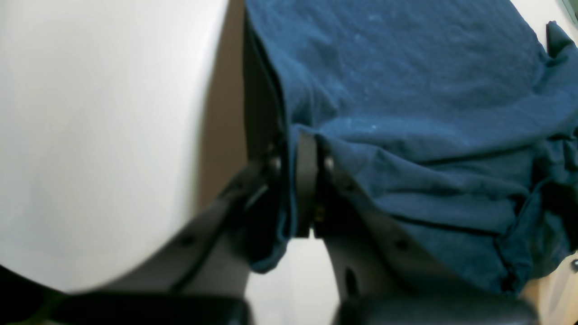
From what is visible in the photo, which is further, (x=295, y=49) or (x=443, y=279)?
(x=295, y=49)

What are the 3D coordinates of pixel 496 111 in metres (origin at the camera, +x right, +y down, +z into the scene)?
(0.235, -0.063, 0.282)

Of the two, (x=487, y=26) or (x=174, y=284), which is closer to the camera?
(x=174, y=284)

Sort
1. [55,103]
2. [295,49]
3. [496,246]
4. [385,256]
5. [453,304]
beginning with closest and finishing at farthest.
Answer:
[453,304] → [385,256] → [55,103] → [295,49] → [496,246]

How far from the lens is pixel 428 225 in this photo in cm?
23.0

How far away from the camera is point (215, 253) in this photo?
2.48 inches

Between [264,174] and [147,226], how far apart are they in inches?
4.08

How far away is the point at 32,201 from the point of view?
128mm

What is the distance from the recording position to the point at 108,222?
14.1cm

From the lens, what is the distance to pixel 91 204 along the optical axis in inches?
5.45

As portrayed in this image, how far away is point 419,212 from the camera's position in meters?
0.225

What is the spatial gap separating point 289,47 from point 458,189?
21.1cm

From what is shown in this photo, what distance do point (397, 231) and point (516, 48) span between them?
14.52 inches

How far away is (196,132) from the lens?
0.529 feet

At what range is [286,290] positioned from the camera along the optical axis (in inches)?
7.21

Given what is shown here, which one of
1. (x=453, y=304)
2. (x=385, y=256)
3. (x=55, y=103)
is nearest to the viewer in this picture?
(x=453, y=304)

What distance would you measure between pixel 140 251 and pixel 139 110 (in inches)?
3.36

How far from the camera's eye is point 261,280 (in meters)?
0.176

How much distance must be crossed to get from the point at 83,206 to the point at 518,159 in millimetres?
414

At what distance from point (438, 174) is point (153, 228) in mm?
240

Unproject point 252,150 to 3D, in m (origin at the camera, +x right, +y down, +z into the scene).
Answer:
(-0.029, -0.011, 0.172)

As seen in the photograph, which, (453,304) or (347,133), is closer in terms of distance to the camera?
(453,304)

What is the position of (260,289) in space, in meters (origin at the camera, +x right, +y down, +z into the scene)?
(-0.024, 0.090, 0.176)
